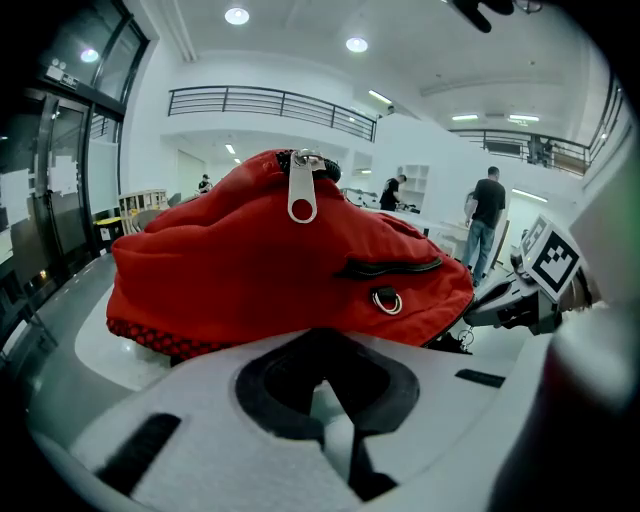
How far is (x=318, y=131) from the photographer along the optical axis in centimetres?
351.2

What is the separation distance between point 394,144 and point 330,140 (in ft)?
5.928

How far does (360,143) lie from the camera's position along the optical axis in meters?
4.027

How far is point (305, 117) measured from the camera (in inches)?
133.09

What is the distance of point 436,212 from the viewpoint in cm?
275.9

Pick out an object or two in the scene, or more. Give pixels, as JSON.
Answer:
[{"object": "metal ring", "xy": [387, 299]}, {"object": "bag", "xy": [269, 269]}]

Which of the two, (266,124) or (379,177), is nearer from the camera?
(266,124)

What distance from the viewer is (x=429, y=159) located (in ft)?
8.676

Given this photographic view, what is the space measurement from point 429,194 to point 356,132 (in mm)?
3063

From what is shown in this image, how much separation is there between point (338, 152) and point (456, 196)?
3.740 meters

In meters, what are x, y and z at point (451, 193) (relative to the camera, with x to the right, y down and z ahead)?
(2.704, -1.303, 2.416)

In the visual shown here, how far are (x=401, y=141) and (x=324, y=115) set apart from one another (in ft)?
7.755

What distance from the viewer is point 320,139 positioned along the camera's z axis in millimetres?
3626

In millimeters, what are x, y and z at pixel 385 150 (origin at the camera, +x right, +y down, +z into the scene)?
(1871, -3069, 3654)

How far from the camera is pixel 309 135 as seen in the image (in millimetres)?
3487

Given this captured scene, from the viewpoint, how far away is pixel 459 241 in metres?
2.234
